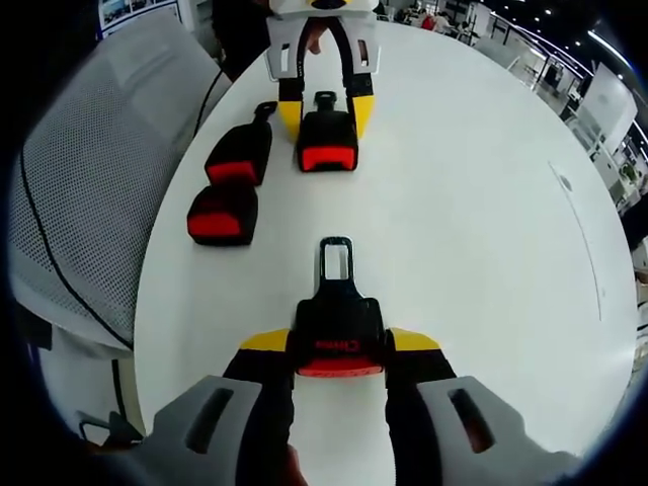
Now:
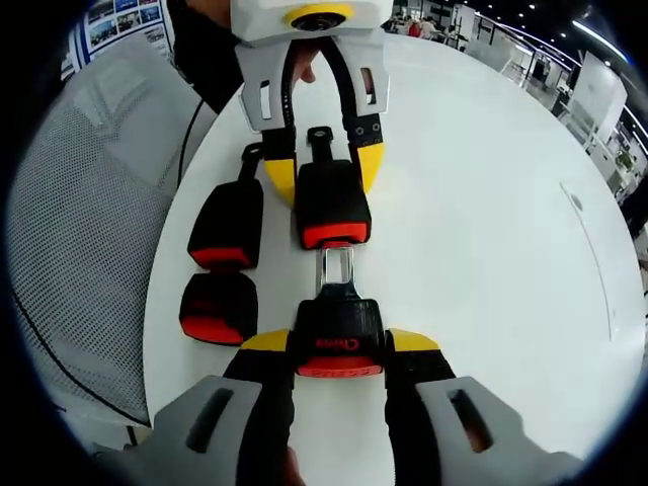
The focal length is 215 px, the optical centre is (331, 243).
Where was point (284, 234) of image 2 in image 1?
[286, 164]
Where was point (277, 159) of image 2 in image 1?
[288, 101]
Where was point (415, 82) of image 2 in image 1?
[416, 65]
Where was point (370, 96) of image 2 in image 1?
[364, 62]
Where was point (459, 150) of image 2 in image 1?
[448, 119]
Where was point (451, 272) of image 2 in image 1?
[430, 202]
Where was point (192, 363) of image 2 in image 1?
[190, 270]
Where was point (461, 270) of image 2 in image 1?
[440, 203]
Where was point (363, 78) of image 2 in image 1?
[360, 47]
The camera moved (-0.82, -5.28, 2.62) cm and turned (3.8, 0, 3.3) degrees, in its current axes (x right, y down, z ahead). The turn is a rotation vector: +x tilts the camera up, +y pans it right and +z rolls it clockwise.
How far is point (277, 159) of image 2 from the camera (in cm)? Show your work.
Match in image 1: (288, 101)
Lens distortion: too large to triangulate
Depth: about 14.2 cm
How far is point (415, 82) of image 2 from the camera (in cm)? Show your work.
Match in image 1: (416, 65)
Lens distortion: too large to triangulate
Depth: about 34.0 cm
